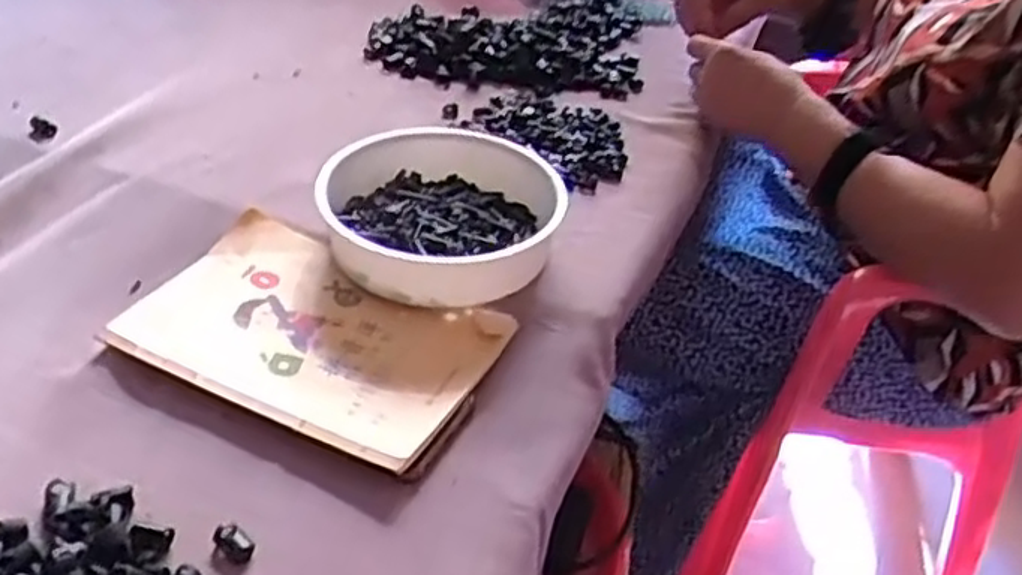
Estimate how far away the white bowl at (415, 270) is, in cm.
63.0
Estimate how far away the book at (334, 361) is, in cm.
56.0
